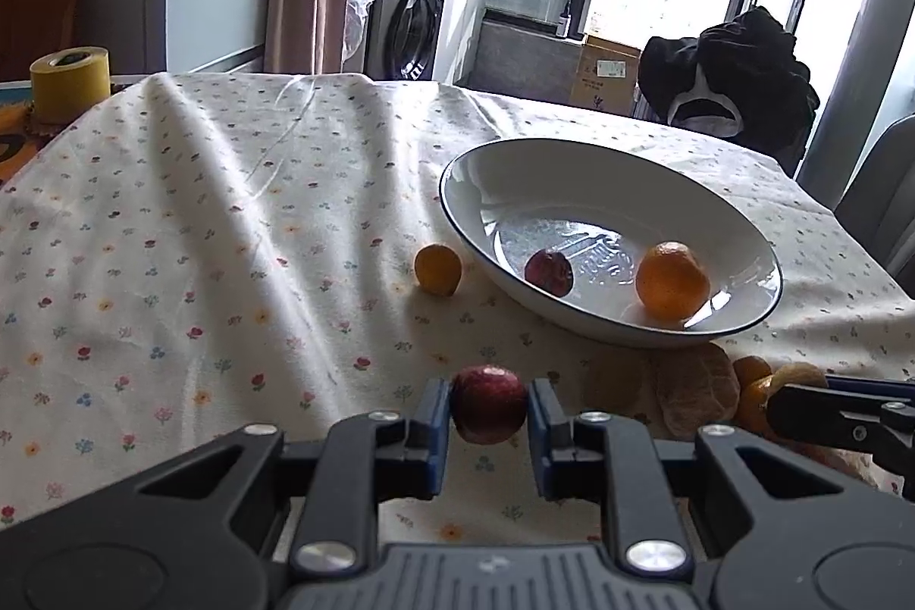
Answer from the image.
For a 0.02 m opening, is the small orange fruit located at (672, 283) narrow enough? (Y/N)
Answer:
N
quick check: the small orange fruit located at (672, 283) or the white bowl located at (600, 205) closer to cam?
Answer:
small orange fruit
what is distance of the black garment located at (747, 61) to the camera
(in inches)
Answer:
45.8
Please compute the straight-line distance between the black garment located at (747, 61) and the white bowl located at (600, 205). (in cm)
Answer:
102.6
